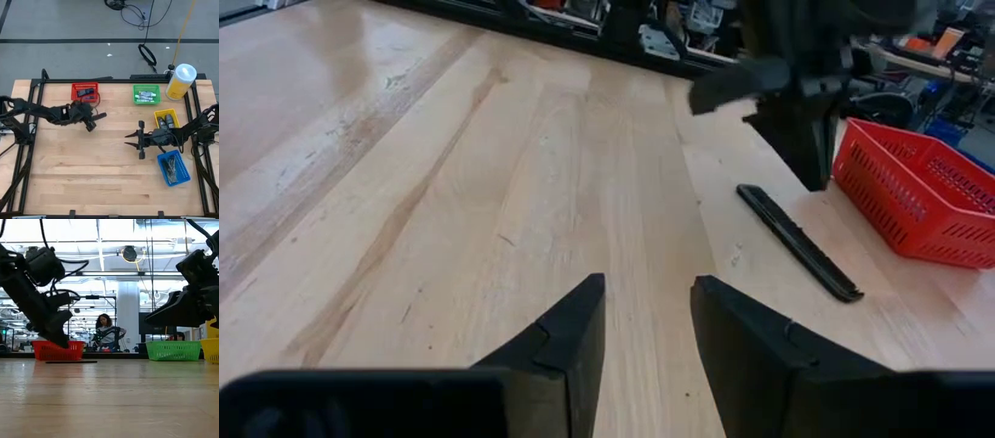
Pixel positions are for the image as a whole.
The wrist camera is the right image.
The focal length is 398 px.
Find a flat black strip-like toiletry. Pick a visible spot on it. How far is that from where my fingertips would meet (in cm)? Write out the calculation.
Where the fingertips would meet: pixel (649, 292), depth ≈ 10.9 cm
Flat black strip-like toiletry: pixel (799, 241), depth ≈ 29.1 cm
Forward = object depth - fingertip depth = 29.1 - 10.9 = 18.2 cm
Right of the fingertips ≈ 12.8 cm
Down from the fingertips ≈ -0.5 cm
Straight-line distance = √(forward² + right² + down²) = √(18.2² + 12.8² + (-0.5)²) = 22.3 cm
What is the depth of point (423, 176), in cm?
25.3
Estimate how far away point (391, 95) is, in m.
0.323
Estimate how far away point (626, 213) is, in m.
0.276
